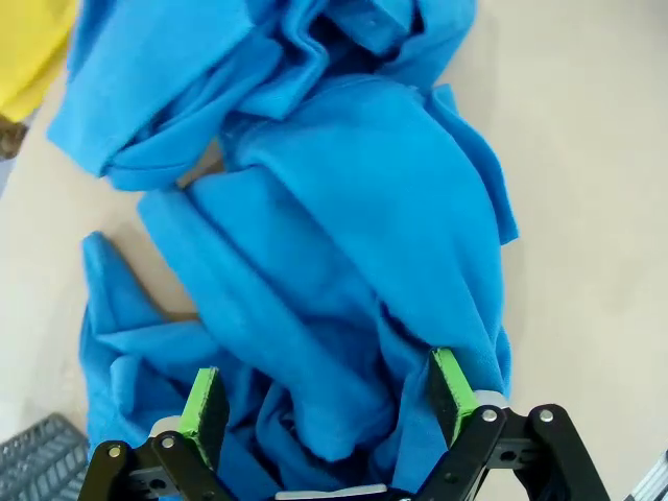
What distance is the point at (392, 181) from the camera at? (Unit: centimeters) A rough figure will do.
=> I'd say 14 cm.
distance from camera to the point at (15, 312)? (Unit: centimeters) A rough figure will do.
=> It's 23 cm away.
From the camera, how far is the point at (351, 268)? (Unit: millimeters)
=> Depth: 158 mm.
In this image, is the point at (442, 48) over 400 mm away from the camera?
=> no
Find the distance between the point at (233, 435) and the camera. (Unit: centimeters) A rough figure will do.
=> Estimated at 18 cm.
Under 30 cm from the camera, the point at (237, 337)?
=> yes
